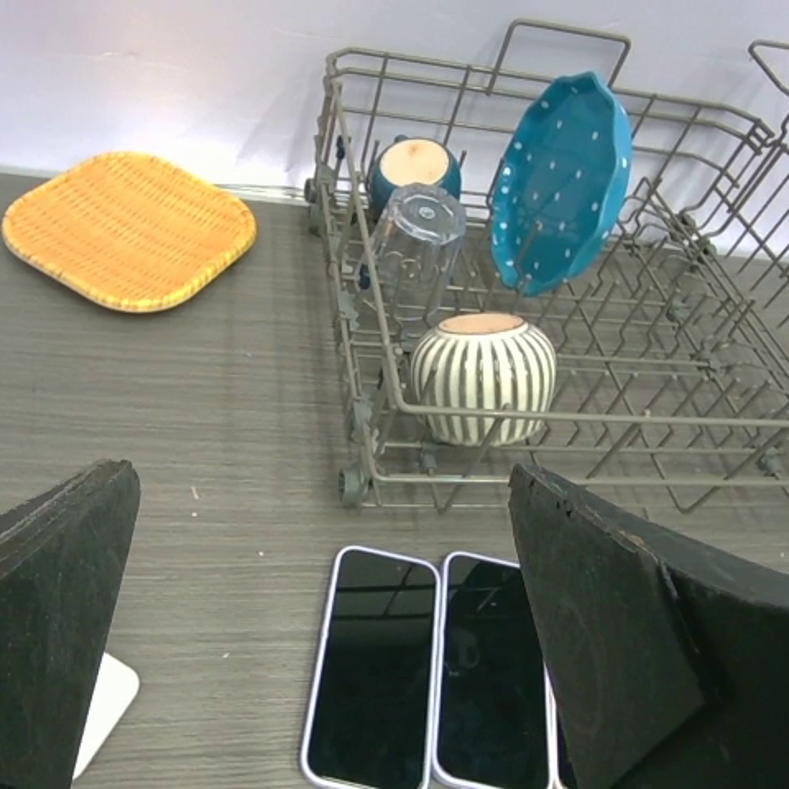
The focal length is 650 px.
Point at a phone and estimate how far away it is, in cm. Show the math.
Location: (370, 714)
Edges: (316, 665), (434, 674)
Span in pixels = √((434 − 316)² + (674 − 665)²) = 118 px
Real span ≈ 7.5 cm
Distance = focal length × real span / span in pixels = 650 × 7.5 / 118 = 41.3 cm
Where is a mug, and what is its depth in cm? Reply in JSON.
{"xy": [418, 160], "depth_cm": 58.1}
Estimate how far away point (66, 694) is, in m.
0.109
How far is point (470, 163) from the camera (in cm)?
73.2
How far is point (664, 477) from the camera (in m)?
0.544
